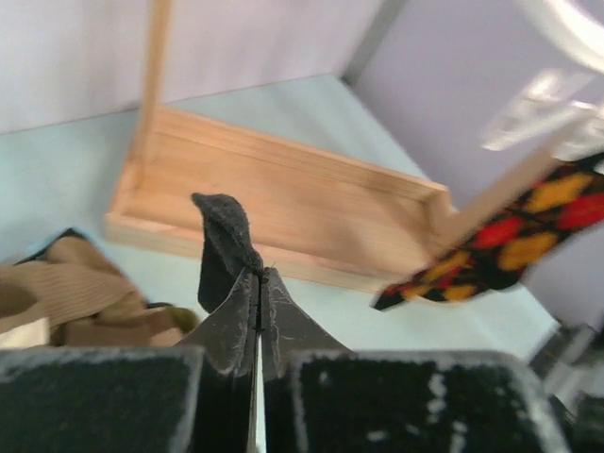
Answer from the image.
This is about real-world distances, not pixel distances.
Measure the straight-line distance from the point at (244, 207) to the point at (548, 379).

roughly 581 mm

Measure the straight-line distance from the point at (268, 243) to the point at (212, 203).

roughly 471 mm

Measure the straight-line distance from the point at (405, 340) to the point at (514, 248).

roughly 268 mm

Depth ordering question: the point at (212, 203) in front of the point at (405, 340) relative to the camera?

Yes.

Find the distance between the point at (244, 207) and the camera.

Approximately 644 mm.

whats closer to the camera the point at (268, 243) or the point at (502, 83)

The point at (268, 243).

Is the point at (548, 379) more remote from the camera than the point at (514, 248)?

Yes.

